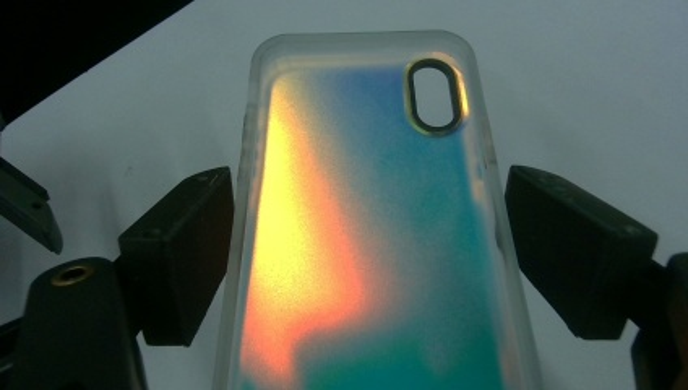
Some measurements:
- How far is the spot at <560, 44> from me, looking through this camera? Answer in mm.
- 190 millimetres
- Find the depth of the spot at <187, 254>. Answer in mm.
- 69 millimetres
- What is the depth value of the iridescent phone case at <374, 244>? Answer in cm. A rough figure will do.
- 8 centimetres
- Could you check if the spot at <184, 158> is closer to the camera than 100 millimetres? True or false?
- false
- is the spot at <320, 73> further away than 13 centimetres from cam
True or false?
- false
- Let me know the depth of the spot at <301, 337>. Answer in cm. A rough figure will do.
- 7 centimetres
